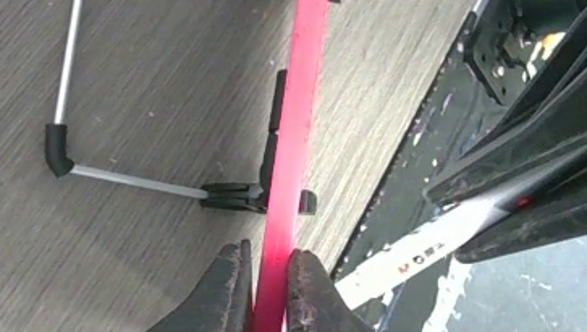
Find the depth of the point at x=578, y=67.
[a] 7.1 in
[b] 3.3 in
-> a
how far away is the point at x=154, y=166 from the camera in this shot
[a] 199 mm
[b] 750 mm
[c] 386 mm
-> c
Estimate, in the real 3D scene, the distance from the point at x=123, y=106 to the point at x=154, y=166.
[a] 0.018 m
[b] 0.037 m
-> b
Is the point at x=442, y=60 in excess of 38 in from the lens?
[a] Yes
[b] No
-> b
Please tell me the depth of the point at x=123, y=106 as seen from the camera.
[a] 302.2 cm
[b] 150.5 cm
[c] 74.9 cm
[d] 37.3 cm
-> d
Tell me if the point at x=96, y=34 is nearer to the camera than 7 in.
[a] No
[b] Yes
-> a
